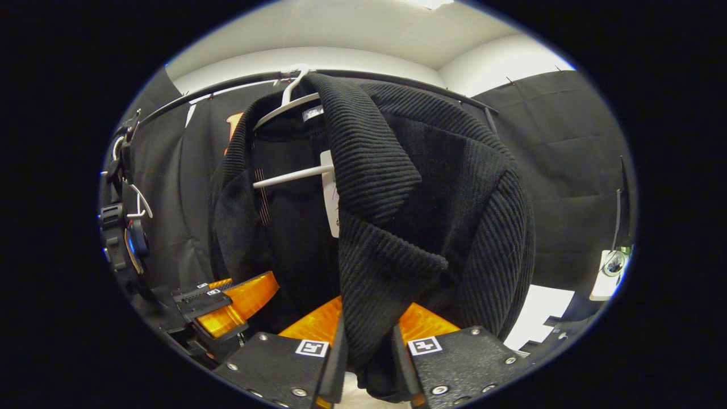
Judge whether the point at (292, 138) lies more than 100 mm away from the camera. Yes
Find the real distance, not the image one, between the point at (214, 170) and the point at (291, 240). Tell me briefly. Approximately 948 mm.
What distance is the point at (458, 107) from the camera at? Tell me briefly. Maybe 113 mm.
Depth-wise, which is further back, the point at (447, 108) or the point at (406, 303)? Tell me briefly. I think the point at (447, 108).
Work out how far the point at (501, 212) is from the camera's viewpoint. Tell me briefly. About 87 mm.
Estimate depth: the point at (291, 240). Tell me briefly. 197 mm from the camera.
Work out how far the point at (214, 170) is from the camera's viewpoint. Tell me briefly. The depth is 724 mm.
